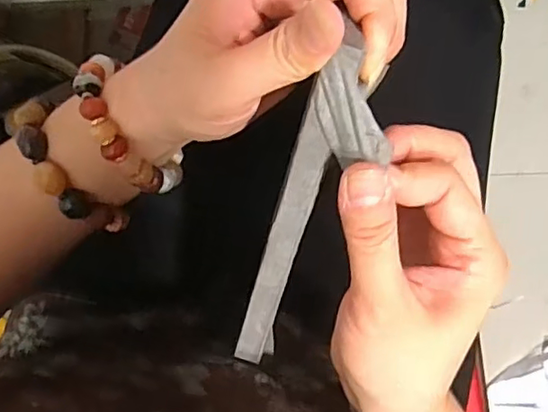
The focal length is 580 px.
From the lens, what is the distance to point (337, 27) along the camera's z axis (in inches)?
7.40

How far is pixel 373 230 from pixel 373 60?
0.063 metres

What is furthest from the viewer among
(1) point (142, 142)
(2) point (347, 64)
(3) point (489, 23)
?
(3) point (489, 23)

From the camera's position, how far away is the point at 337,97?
0.671 feet

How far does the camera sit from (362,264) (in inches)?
8.68

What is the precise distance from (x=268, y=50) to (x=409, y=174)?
2.82 inches

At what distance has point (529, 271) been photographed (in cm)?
110.3

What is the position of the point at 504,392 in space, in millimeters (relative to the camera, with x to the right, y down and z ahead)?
(448, 363, 1104)

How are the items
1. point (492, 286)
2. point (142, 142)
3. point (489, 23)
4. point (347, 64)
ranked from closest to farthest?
point (347, 64)
point (492, 286)
point (142, 142)
point (489, 23)

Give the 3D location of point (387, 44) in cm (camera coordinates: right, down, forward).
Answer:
(4.1, -5.8, 20.4)

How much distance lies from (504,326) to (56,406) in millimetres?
1031

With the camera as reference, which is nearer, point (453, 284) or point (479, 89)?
point (453, 284)

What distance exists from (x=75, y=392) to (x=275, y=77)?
0.164 metres

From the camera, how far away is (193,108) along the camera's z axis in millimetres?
220

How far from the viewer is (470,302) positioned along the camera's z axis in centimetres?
22.8

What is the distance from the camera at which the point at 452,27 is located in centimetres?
40.7

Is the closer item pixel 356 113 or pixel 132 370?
pixel 356 113

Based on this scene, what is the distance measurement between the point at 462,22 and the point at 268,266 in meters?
0.257

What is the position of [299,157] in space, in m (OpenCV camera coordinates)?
(0.010, -0.019, 0.226)

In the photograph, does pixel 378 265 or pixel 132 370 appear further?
pixel 132 370

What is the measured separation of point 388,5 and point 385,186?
65mm

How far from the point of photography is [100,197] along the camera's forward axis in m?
0.287

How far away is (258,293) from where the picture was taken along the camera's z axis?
0.279 metres
